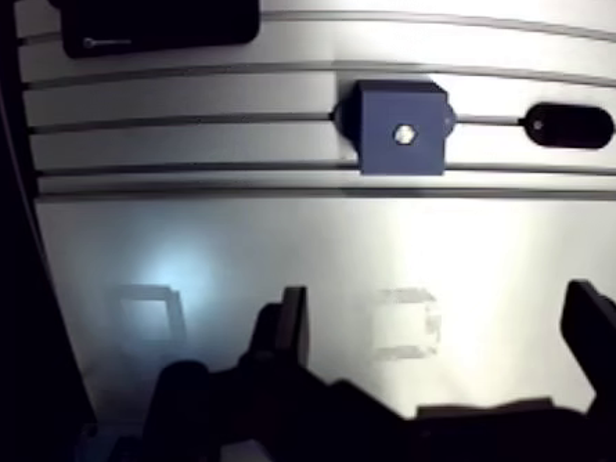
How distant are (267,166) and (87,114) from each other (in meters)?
0.20

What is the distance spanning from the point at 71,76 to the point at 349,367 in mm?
461

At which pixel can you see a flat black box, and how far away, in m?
(162, 6), 0.462 m

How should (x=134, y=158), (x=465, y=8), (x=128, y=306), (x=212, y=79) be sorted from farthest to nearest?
(x=128, y=306) > (x=134, y=158) > (x=212, y=79) > (x=465, y=8)

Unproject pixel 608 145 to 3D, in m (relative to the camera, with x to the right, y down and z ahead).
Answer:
(0.325, -0.094, 0.507)

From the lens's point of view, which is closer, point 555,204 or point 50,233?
point 555,204

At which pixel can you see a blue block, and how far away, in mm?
(377, 112), 439 mm

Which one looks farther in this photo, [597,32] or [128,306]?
[128,306]

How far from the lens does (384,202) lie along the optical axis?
1.754 ft

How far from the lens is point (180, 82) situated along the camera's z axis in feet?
1.64

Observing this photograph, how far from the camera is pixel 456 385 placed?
0.63 meters

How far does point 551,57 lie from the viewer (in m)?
0.47

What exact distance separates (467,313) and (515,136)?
0.21 meters

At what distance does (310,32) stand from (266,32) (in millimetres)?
42

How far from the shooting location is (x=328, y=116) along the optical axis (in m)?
0.52

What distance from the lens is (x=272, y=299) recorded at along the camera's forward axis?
58.6cm

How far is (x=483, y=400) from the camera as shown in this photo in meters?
0.64

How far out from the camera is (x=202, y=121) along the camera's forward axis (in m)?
0.52

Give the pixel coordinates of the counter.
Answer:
(247, 233)

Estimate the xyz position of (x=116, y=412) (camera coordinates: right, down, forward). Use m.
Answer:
(-0.267, 0.249, 0.671)
